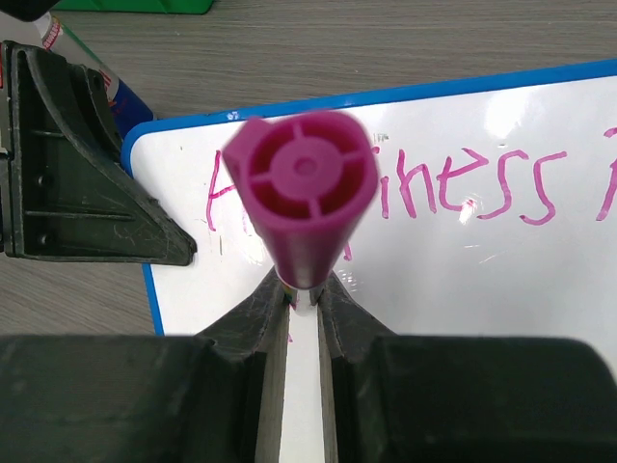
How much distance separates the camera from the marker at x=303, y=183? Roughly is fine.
53 mm
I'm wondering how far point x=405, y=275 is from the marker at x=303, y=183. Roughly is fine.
130 mm
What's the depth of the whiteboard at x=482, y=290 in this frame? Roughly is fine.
163 mm
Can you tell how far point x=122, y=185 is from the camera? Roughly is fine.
190 mm
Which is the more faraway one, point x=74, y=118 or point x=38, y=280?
point x=38, y=280
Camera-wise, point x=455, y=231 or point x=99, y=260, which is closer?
point x=455, y=231
